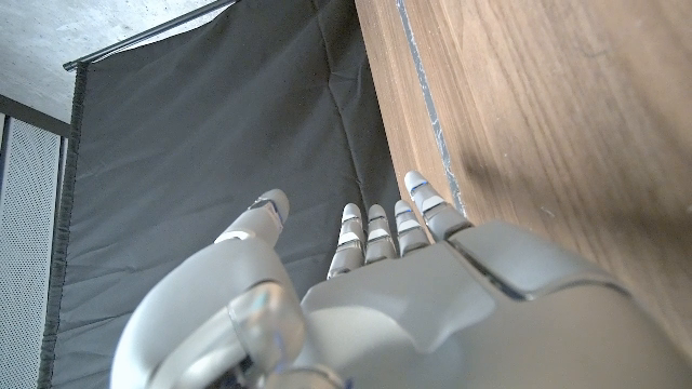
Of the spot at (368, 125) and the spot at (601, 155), the spot at (368, 125) is higher.
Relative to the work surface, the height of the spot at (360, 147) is 5.9 cm.
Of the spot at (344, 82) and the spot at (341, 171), the spot at (341, 171) is higher.
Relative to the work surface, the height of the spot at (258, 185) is 31.2 cm.
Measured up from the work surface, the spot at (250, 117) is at 31.8 cm.
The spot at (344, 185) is 11.1 cm above the work surface.
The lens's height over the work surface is 9.9 cm.
